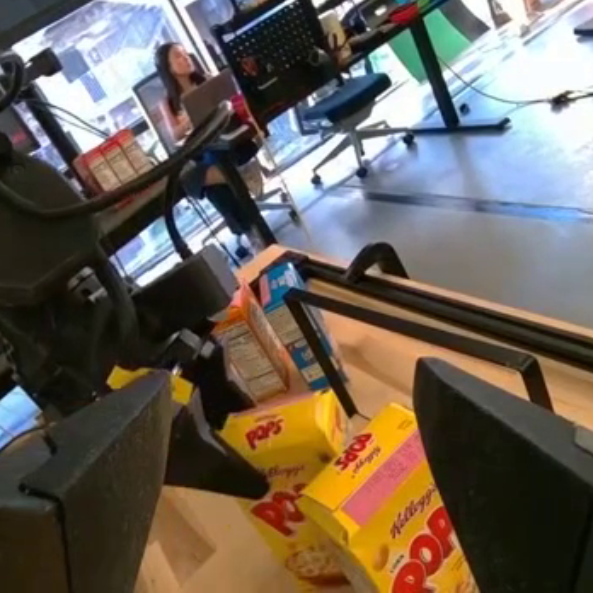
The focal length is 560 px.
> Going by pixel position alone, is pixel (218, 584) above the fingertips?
No.
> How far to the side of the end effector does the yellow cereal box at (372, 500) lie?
4.8 cm to the right, approximately.
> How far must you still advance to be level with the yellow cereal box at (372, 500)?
Roughly 10.3 cm.
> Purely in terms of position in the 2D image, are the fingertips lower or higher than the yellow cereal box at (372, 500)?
The fingertips are higher in the 2D image.
